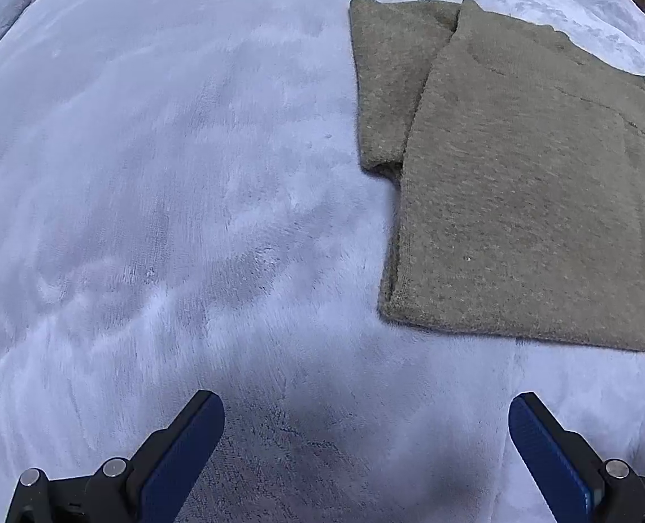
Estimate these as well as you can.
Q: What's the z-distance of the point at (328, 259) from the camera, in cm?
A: 18.0 centimetres
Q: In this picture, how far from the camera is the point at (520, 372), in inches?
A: 6.8 inches
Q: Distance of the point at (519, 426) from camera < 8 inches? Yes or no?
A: yes
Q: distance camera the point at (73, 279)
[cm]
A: 16.7 centimetres
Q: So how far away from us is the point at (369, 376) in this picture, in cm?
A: 16.7 centimetres
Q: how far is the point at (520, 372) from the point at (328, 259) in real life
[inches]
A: 5.1 inches
